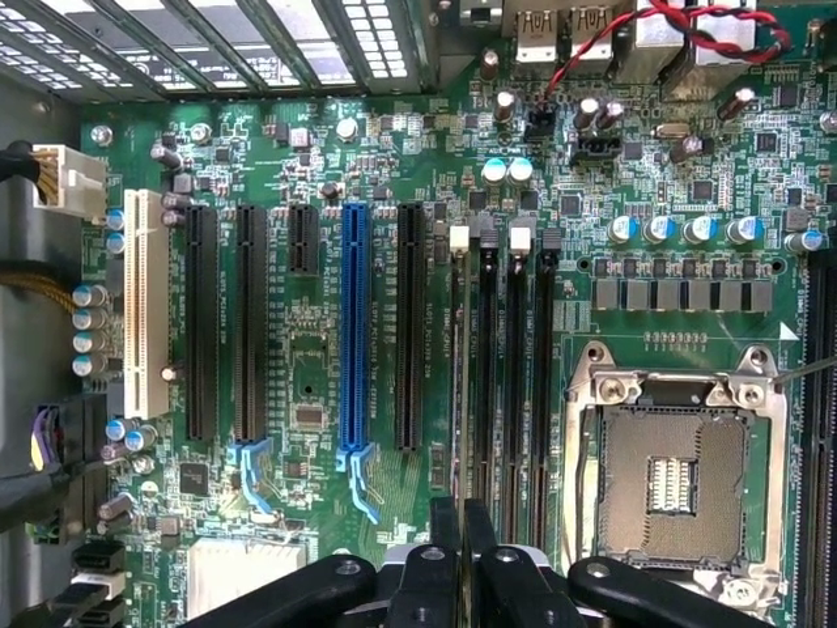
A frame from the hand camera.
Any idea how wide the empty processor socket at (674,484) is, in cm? Somewhere near 4.9 centimetres.
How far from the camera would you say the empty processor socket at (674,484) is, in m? Estimated at 0.186 metres.
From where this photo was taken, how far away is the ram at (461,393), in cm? Close to 19.1 centimetres.
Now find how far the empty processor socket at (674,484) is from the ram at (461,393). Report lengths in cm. Just about 8.4 centimetres.
